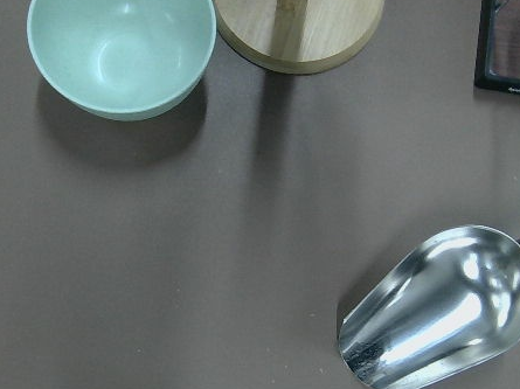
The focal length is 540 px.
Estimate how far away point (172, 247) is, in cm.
42.3
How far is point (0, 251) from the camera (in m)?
0.42
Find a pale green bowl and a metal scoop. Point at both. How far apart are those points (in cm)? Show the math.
Pale green bowl: at (124, 55), depth: about 43.1 cm
Metal scoop: at (459, 301), depth: about 40.4 cm
Difference in the image plane: about 32.2 cm
Depth difference = 43.1 - 40.4 = 2.7 cm
Distance = sqrt(difference in the image plane^2 + depth difference^2) = sqrt(32.2^2 + 2.7^2) = 32.3 cm
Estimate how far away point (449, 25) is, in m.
0.46
